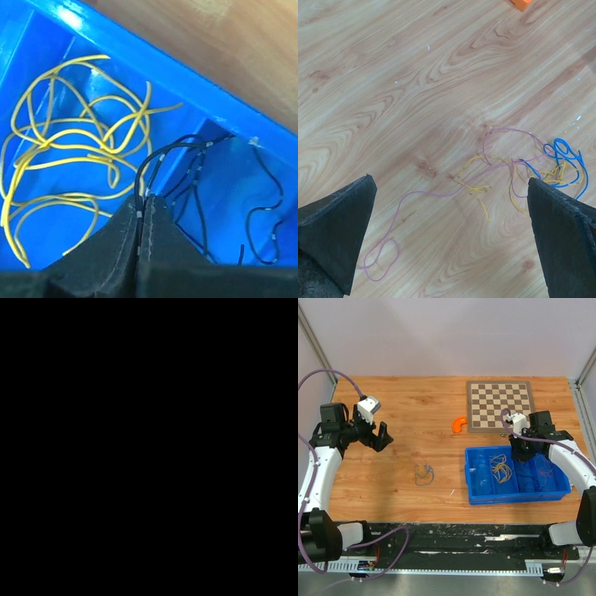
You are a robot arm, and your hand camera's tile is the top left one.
- Checking: how far is the blue bin at (279,139) from my camera right now, in centimetres? A rough figure will do.
= 13
- Of the spot at (57,213) and the spot at (55,72), which sits deeper in the scene?
= spot at (57,213)
- I want to know how far the spot at (35,120) is from the camera. In centimetres, please. A rough figure will do.
= 22
